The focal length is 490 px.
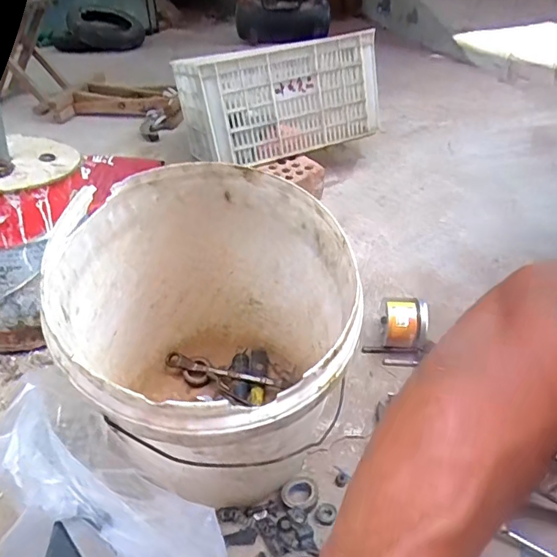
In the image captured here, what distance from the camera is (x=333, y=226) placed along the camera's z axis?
517 mm

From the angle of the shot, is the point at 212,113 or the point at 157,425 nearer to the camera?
the point at 157,425

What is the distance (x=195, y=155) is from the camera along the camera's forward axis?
1226mm

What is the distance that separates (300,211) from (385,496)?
39.2 centimetres

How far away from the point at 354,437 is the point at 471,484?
1.798 feet

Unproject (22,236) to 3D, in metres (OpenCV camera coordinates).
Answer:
(-0.425, -0.070, 0.814)

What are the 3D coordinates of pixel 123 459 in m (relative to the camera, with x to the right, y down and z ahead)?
(-0.164, 0.191, 0.519)

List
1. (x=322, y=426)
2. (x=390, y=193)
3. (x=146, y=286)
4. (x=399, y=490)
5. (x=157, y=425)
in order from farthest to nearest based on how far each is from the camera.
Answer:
(x=390, y=193)
(x=322, y=426)
(x=146, y=286)
(x=157, y=425)
(x=399, y=490)

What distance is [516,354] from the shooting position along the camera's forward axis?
0.232 m

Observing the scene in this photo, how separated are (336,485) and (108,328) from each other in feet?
1.211

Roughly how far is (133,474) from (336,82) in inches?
37.73

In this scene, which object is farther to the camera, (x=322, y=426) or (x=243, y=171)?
(x=322, y=426)

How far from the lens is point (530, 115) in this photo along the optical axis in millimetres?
1457

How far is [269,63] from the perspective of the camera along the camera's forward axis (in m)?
1.046

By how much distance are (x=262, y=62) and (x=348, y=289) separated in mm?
723

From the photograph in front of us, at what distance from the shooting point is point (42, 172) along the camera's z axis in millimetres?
834

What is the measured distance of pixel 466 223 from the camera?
106.5 centimetres

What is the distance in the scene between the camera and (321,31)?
196.9 centimetres

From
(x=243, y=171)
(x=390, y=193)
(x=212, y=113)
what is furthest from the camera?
(x=390, y=193)

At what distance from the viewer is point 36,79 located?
1598mm

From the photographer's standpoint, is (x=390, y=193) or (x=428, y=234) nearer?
(x=428, y=234)

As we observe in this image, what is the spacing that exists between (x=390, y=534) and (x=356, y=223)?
89.7 centimetres

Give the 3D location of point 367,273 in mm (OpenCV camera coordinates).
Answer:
(173, -9, 952)
